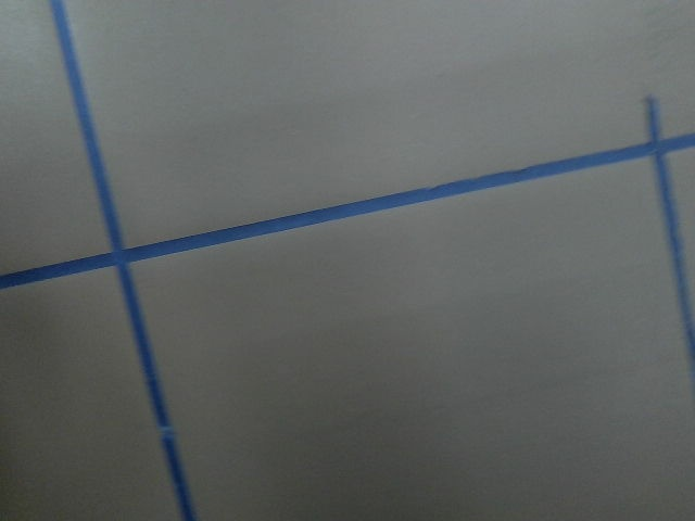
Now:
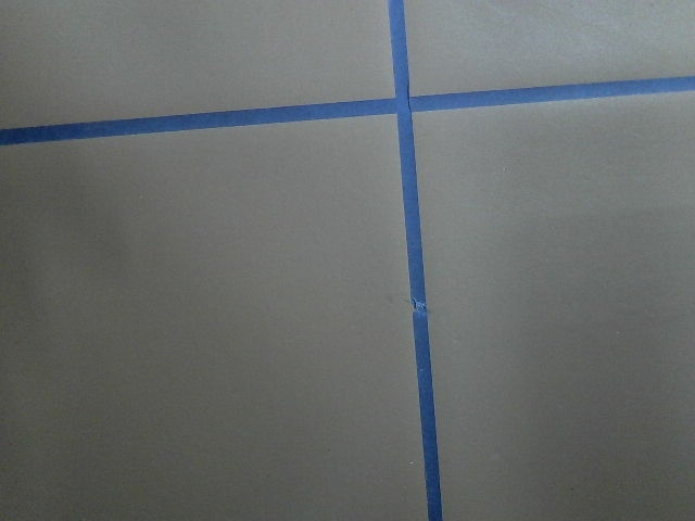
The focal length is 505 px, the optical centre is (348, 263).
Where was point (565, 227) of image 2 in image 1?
[284, 344]
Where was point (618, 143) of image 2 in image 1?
[321, 262]
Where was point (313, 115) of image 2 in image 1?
[43, 277]
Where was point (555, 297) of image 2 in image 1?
[286, 407]
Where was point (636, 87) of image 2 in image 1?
[330, 209]
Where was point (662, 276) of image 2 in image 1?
[384, 375]
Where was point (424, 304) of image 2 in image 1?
[169, 428]
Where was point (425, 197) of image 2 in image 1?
[153, 334]
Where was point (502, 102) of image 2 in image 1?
[207, 242]
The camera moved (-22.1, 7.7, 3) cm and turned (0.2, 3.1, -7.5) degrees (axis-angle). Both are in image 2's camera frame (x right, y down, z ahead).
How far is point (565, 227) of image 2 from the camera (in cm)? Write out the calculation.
Match in image 1: (284, 344)
Lens distortion: small
Corrected for the turn = (284, 344) rotated by (-0.2, -3.1, 7.5) degrees = (246, 336)
Disparity in x = 246 - 565 = -319 px
Pixels from centre = 246 - 348 = -102 px
Depth = (focal length · move right - pixels from centre · move ahead) / disparity = (505 · (-22.1) - (-102) · 3) / (-319) = (-11160.5 - (-306)) / (-319) = -10854.5 / (-319) = 34.0 cm
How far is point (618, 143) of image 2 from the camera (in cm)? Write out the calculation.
Match in image 1: (321, 262)
Lens distortion: small
Corrected for the turn = (321, 262) rotated by (-0.2, -3.1, 7.5) degrees = (294, 258)
Disparity in x = 294 - 618 = -324 px
Pixels from centre = 294 - 348 = -54 px
Depth = (focal length · move right - pixels from centre · move ahead) / disparity = (505 · (-22.1) - (-54) · 3) / (-324) = (-11160.5 - (-162)) / (-324) = -10998.5 / (-324) = 33.9 cm
